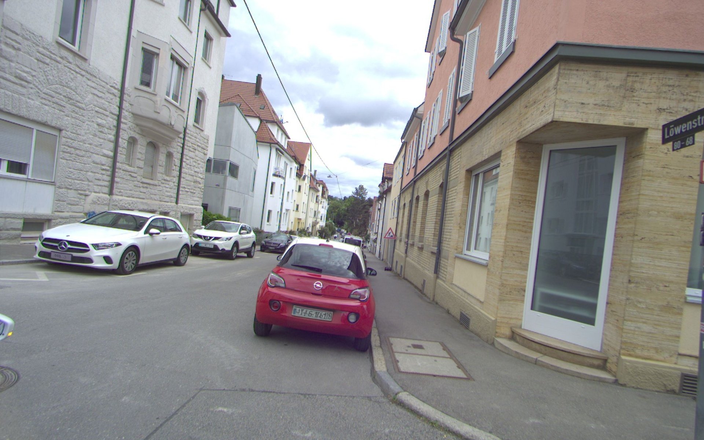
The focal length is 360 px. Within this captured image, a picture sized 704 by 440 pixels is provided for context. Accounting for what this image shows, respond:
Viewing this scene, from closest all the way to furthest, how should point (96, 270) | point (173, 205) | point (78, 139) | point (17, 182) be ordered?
point (96, 270) < point (17, 182) < point (78, 139) < point (173, 205)

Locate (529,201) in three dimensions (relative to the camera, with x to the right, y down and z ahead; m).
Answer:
(2.81, -0.44, 5.77)

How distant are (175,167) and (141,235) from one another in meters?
9.39

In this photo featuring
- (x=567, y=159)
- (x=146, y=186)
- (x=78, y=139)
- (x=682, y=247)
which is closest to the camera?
(x=682, y=247)

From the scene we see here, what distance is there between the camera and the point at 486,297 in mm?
6462

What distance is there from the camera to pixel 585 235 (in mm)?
5300

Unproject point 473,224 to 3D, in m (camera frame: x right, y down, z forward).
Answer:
(2.87, -0.13, 8.66)

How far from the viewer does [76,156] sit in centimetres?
1126

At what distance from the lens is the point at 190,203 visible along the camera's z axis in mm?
18961

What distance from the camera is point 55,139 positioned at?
1058cm

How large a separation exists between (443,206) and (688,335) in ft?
20.9

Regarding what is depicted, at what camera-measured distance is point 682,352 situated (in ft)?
14.7

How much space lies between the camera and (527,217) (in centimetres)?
580

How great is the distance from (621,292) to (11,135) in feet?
44.2

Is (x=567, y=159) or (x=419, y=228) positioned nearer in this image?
(x=567, y=159)

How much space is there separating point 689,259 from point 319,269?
183 inches

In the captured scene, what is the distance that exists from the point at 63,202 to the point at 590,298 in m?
13.6

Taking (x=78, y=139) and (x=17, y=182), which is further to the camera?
(x=78, y=139)

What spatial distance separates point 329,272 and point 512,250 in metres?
2.99

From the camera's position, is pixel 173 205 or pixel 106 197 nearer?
pixel 106 197

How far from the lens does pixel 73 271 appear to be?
7955mm

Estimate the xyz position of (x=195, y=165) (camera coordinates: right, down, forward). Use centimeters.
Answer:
(-829, -327, 1900)

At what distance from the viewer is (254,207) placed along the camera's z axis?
4081cm
